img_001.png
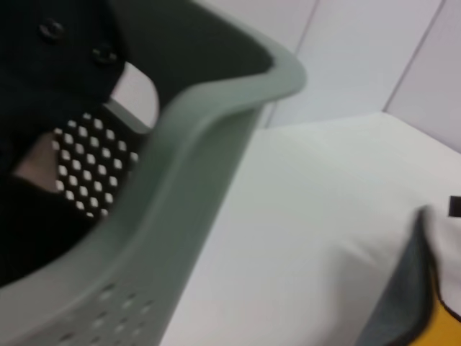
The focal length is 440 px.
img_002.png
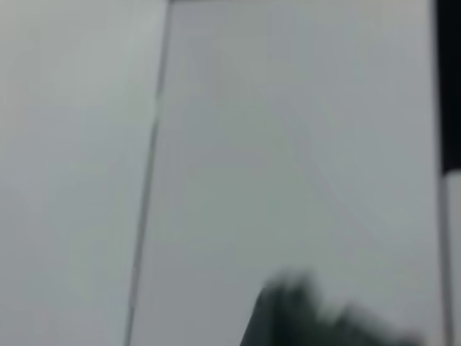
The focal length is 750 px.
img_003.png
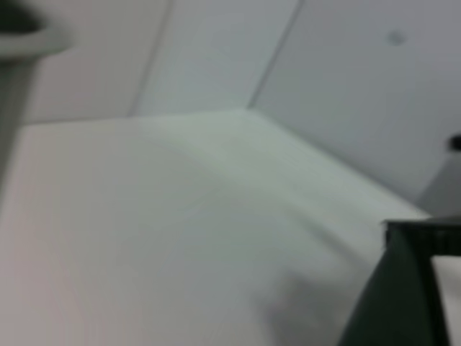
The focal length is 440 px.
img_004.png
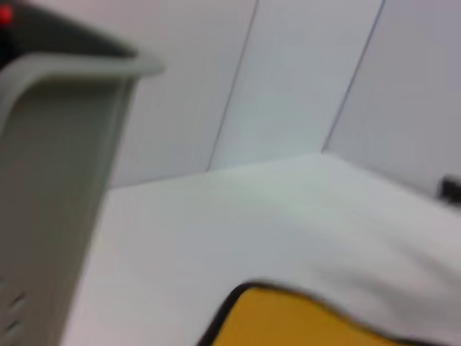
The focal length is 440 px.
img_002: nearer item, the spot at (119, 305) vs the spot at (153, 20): The spot at (119, 305).
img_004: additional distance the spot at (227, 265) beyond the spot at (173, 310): 9 centimeters.
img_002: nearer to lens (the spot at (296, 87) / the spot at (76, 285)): The spot at (76, 285).
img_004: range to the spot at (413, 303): 51 centimeters.
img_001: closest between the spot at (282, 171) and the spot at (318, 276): The spot at (318, 276).
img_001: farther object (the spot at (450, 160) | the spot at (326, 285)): The spot at (450, 160).
